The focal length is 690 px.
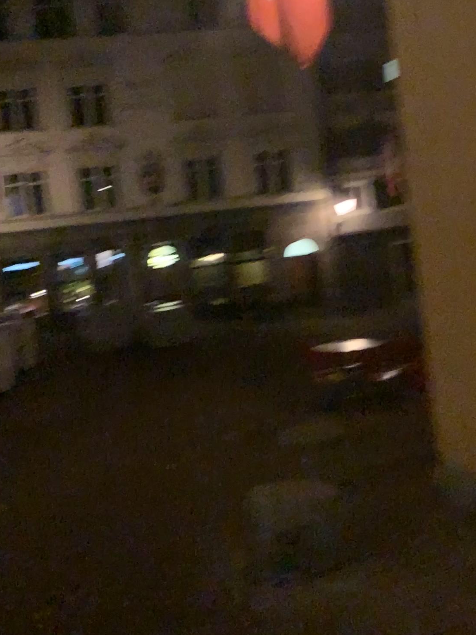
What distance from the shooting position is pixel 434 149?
3.72 m

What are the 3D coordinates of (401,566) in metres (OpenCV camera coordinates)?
(0.81, 1.23, 3.46)

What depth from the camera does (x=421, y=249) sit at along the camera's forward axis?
3.98 metres

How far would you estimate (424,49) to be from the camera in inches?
143

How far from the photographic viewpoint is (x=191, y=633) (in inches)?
122

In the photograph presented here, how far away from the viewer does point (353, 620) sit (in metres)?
3.03

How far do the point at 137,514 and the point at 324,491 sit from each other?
147cm

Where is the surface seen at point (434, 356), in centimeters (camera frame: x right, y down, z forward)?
(114, 22, 400)

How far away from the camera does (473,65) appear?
10.8 feet

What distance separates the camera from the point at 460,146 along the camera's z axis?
3.49 metres

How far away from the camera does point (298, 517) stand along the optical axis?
3.67m

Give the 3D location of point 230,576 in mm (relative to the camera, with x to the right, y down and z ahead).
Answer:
(-37, 1348, 3684)

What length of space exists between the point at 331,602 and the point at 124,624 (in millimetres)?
951

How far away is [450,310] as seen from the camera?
380cm
